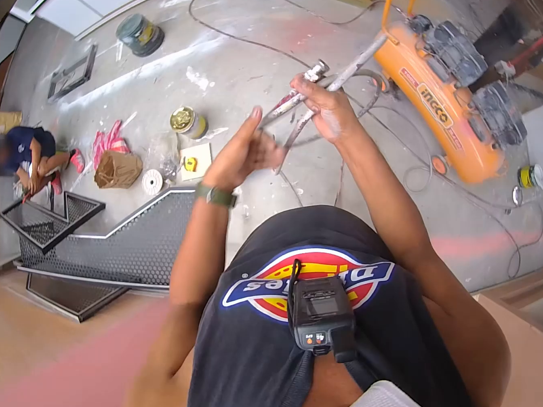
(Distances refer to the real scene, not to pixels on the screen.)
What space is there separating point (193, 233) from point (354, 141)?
0.291 m

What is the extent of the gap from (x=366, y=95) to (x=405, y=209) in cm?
135.1

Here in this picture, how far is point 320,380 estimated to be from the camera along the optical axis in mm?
162

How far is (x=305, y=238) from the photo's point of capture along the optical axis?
34.1 centimetres

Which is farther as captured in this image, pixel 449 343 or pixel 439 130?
pixel 439 130

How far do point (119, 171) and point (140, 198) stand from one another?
25.5cm

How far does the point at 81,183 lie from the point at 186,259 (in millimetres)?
1935

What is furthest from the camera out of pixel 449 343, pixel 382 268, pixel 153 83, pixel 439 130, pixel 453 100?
pixel 153 83

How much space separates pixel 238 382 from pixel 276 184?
135.0 centimetres

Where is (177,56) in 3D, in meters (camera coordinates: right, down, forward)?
(-0.701, -1.133, 1.548)

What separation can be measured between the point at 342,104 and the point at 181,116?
1218 mm

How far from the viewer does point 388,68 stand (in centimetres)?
116.2

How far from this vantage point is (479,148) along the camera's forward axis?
940 millimetres

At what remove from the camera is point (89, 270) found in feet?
4.451

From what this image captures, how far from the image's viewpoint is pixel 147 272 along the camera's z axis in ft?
4.803

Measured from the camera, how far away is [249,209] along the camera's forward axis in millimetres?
1511

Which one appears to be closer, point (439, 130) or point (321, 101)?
point (321, 101)

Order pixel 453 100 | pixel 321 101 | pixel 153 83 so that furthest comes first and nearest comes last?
pixel 153 83 → pixel 453 100 → pixel 321 101

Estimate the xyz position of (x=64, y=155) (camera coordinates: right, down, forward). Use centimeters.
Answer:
(-171.3, -43.7, 150.9)

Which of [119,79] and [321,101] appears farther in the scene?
[119,79]

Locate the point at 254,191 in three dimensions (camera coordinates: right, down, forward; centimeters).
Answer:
(-10.3, -7.4, 151.2)

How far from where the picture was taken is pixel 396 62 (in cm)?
108.1

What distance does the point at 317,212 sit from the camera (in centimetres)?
42.1
